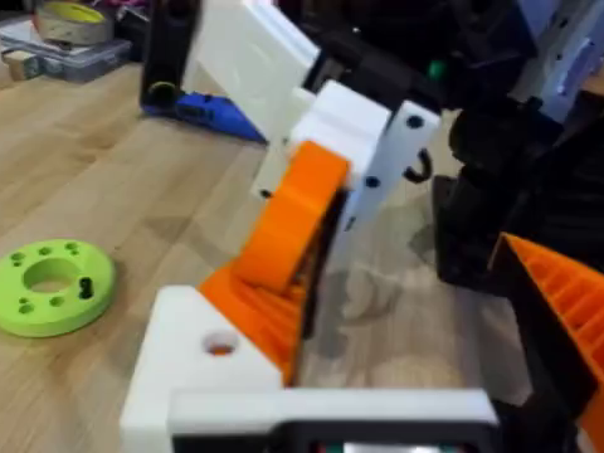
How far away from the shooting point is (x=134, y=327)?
0.33m

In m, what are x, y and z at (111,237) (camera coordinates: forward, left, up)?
(0.405, 0.171, -0.010)

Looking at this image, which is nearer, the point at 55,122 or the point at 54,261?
the point at 54,261

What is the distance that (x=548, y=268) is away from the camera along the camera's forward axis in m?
0.17

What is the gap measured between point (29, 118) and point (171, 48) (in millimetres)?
360

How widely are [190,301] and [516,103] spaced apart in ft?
1.14

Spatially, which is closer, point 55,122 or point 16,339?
point 16,339

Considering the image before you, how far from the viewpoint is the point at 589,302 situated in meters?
0.16

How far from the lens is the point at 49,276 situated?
1.139 feet

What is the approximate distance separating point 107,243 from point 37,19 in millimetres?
471

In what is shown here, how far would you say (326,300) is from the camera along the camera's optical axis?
0.39m

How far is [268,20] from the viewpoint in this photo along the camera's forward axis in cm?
24.4

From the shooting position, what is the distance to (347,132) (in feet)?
0.59

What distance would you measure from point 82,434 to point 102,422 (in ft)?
0.04

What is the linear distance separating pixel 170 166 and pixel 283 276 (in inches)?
15.63

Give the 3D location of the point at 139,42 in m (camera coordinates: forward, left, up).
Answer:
(0.724, 0.260, 0.294)

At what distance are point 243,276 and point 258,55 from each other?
146 millimetres

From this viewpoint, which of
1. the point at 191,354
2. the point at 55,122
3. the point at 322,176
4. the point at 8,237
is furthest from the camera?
the point at 55,122

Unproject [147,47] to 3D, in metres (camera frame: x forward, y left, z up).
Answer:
(0.290, 0.099, 0.115)

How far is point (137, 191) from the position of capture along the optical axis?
0.47 meters

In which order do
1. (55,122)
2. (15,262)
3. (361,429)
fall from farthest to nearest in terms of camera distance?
(55,122) → (15,262) → (361,429)

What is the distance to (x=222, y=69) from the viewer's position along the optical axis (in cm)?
27.4

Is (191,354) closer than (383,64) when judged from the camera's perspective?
Yes
